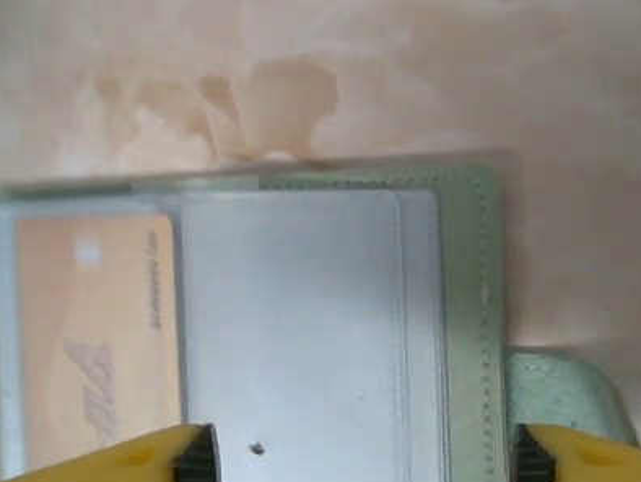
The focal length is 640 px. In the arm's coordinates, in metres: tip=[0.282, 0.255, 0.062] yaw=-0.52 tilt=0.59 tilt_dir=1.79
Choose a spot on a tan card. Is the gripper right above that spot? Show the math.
Tan card: at (95, 337)
Spot straight below the gripper: (461, 368)
Error right in the image: about -0.100 m
Error up in the image: about 0.000 m
Image right, in the arm's axes = (cos(yaw), sin(yaw)) = (cos(-0.52), sin(-0.52)) = (0.868, -0.497)
Image up, in the arm's axes = (-sin(yaw), cos(yaw)) = (0.497, 0.868)
Move = error right * image right + error up * image up = -0.100 * (0.868, -0.497) + 0.000 * (0.497, 0.868) = (-0.087, 0.050) m
Goal = tip + move = (0.282, 0.255) + (-0.087, 0.050) = (0.195, 0.305) m
Distance to move = sqrt((-0.087)^2 + 0.050^2) = 0.100 m
Lined up (within 0.02 m)? 0.100 >= 0.02, so no
